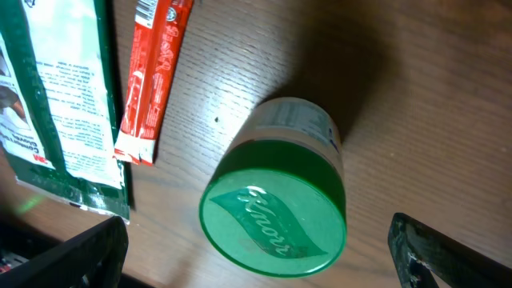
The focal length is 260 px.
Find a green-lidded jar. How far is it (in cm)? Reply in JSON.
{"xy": [273, 218], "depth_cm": 11.0}
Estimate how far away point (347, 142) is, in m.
0.175
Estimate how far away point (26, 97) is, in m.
0.202
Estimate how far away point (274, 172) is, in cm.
10.1
